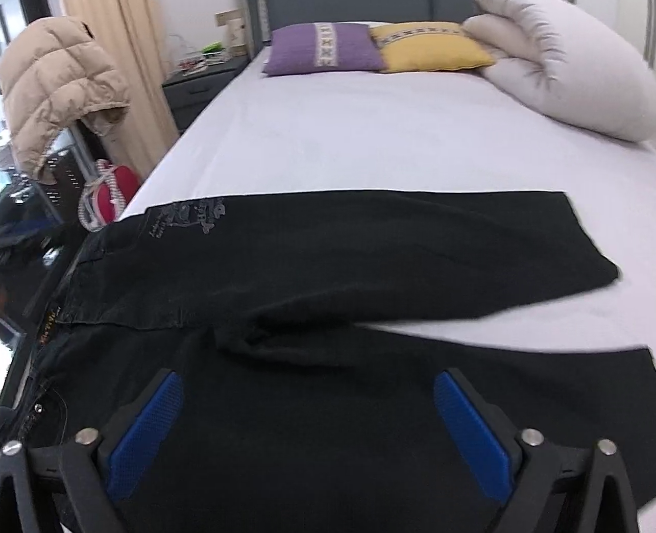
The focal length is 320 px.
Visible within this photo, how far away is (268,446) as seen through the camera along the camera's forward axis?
212 mm

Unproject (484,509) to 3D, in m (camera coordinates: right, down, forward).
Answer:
(0.129, 0.189, 0.171)

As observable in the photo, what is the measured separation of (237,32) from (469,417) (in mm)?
2203

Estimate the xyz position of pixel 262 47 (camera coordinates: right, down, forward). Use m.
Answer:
(-0.388, -1.390, 1.615)

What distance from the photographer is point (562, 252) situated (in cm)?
35.4

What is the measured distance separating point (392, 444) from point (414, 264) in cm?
19.3

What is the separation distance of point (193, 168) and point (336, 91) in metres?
0.495

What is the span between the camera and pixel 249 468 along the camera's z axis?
0.652ft

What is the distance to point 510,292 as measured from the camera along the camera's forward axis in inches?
12.49

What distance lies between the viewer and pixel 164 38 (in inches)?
57.83

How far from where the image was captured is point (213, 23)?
1.473 metres

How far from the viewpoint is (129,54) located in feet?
3.516

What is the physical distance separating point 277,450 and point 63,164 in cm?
166.7

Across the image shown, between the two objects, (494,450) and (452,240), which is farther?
(452,240)

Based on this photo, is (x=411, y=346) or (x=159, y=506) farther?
(x=411, y=346)

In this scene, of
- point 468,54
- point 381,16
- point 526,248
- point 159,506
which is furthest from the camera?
point 381,16

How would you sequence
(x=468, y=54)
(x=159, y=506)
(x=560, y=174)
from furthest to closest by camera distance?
(x=468, y=54)
(x=560, y=174)
(x=159, y=506)

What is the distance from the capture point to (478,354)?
0.874 feet

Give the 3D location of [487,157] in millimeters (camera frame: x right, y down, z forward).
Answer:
(314, -213, 536)

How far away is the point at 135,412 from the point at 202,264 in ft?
0.945

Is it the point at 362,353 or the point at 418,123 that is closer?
the point at 362,353

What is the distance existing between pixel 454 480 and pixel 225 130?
742mm

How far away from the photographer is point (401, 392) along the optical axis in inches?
9.80
